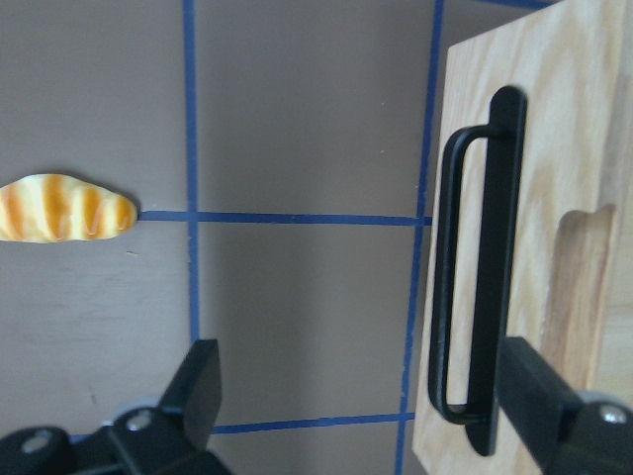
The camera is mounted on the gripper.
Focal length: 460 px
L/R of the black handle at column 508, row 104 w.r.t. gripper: Right
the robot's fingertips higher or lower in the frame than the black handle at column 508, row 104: Lower
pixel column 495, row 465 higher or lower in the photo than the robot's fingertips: Lower
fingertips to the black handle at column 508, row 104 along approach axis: 160 mm
